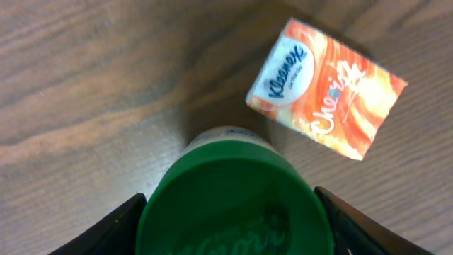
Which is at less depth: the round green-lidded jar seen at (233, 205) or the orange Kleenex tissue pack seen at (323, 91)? The round green-lidded jar is closer to the camera.
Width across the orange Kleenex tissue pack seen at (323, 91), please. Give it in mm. I'd estimate 52mm.
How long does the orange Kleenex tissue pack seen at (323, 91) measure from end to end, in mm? Best guess, 73mm.
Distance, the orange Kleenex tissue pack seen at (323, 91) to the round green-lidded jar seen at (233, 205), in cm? Roughly 8.2cm.
